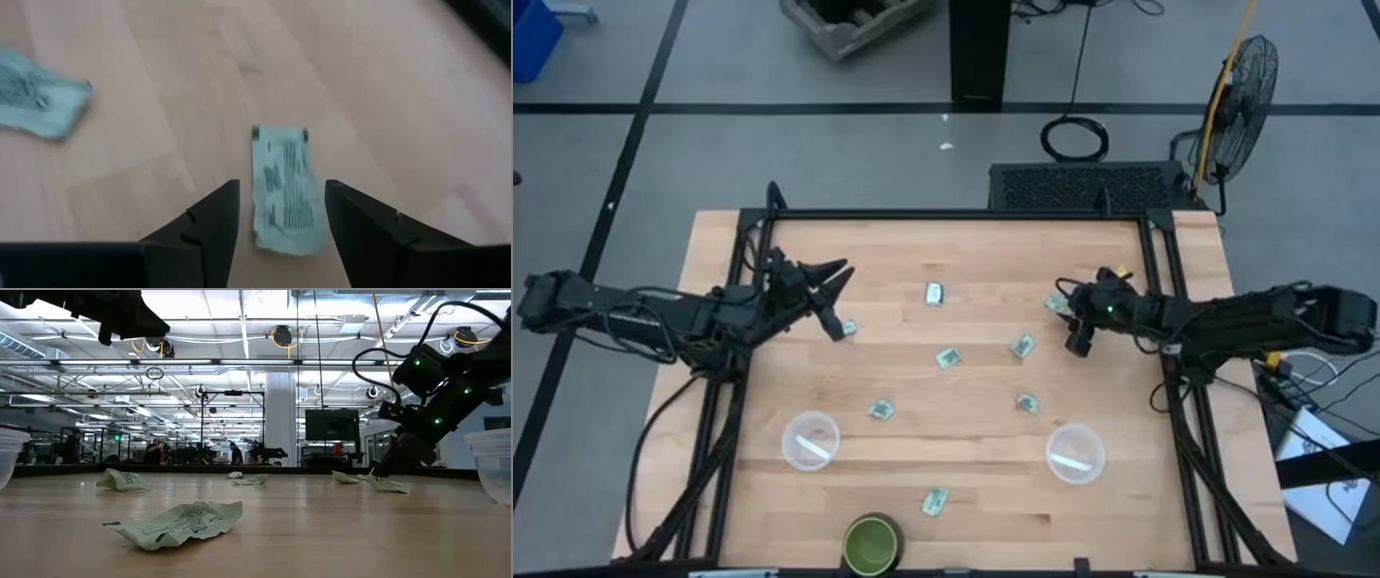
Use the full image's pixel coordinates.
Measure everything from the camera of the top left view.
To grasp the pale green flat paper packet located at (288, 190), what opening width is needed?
Approximately 33 millimetres
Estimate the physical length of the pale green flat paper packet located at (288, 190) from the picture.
Approximately 62 millimetres
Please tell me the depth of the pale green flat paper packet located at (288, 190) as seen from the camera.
Approximately 120 millimetres
